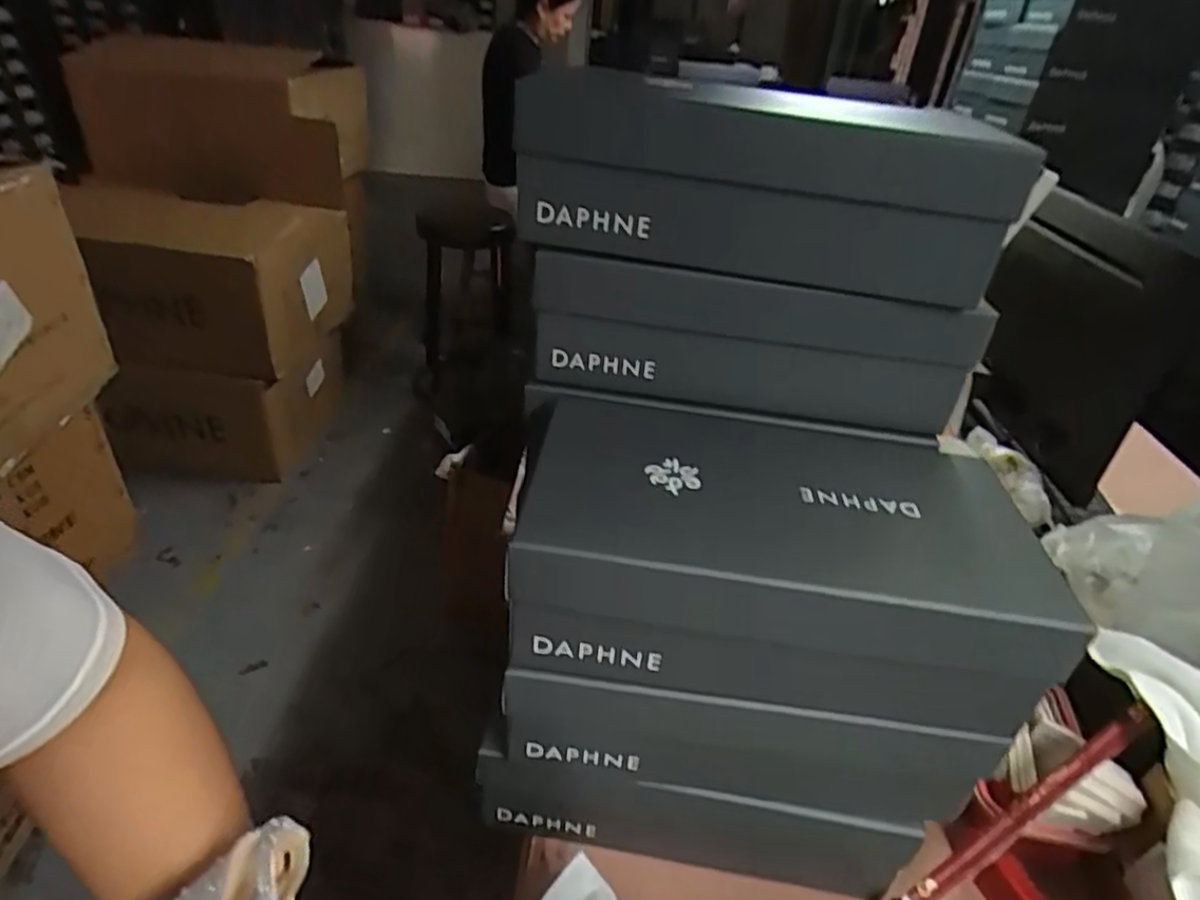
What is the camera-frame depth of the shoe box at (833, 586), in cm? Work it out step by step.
Edges: (512, 537), (1091, 624)
Real size across the line of sight ≈ 39.3 cm
Apparent size = sqrt((1091 - 512)^2 + (624 - 537)^2) = 585 px
Focal length ≈ 700 px
Distance = focal length * real size / apparent size = 700 * 39.3 / 585 = 47.0 cm
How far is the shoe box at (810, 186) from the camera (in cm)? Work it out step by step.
Edges: (513, 137), (1020, 215)
Real size across the line of sight ≈ 37.0 cm
Apparent size = sqrt((1020 - 513)^2 + (215 - 137)^2) = 513 px
Distance = focal length * real size / apparent size = 700 * 37.0 / 513 = 50.5 cm
